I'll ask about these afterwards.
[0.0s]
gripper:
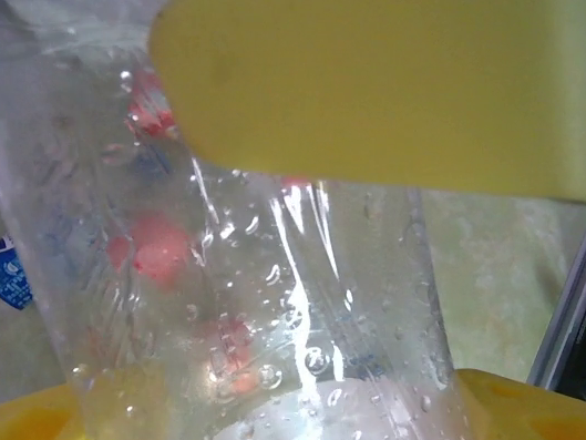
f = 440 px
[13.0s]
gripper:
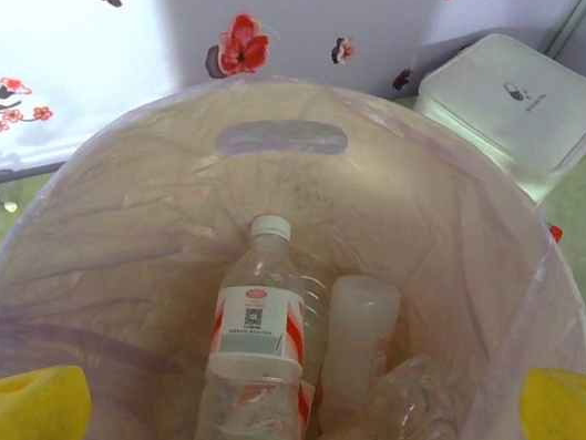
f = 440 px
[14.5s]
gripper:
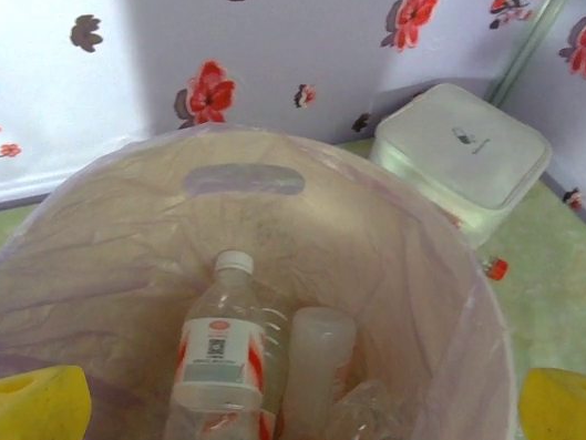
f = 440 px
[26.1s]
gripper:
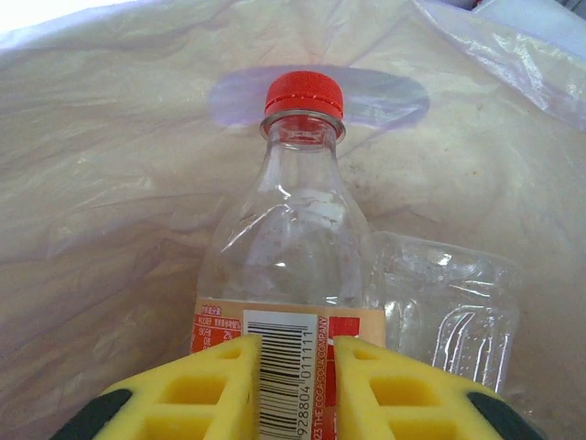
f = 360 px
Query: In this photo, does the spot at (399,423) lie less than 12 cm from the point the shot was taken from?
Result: yes
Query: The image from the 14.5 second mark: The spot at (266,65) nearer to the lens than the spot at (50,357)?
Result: no
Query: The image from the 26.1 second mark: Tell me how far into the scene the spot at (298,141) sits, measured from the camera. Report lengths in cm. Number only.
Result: 11.3
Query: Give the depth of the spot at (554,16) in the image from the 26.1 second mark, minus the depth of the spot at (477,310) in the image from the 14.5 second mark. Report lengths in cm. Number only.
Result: 26.2
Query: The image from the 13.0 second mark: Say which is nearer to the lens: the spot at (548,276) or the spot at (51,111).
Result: spot at (548,276)
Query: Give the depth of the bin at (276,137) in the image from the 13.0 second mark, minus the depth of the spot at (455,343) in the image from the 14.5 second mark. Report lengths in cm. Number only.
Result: 4.0
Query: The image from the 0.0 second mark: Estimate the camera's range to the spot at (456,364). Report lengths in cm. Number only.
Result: 41.7
